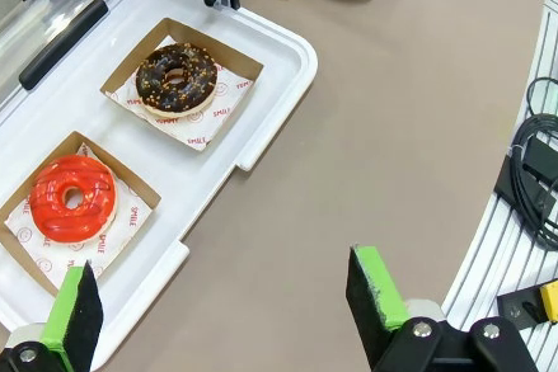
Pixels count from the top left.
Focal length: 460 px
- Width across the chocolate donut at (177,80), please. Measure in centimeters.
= 9
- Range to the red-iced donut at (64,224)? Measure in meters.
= 0.44
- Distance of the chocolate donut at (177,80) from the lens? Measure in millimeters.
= 516
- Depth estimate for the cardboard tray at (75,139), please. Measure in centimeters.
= 49
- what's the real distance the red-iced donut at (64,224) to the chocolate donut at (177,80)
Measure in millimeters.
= 201
